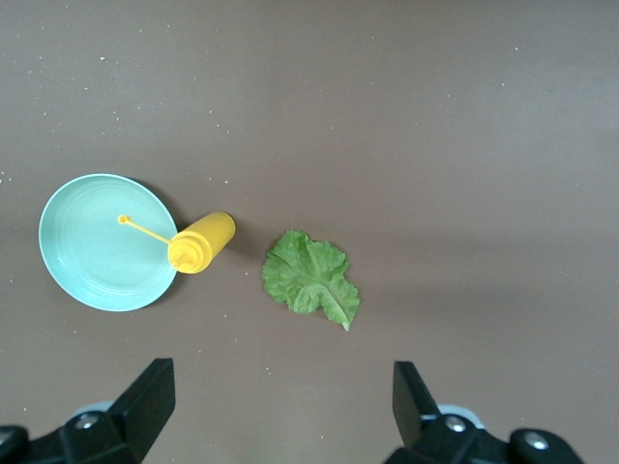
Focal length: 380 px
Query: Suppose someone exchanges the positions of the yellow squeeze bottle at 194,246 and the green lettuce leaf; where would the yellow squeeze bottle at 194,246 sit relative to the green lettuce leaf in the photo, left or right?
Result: right
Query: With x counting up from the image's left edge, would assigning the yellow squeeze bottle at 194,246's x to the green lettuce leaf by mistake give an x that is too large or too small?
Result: too small
